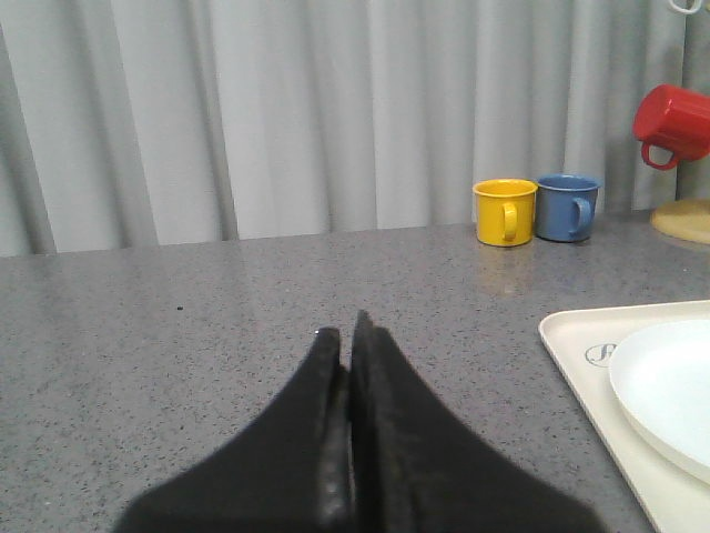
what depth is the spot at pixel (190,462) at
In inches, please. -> 15 inches.
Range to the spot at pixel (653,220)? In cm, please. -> 70 centimetres.
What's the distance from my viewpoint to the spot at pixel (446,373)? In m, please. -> 0.43 metres.
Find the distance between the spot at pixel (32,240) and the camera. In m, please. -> 0.79 metres.
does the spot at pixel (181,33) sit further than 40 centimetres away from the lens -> Yes.
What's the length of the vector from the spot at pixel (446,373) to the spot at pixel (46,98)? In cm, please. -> 62 centimetres.
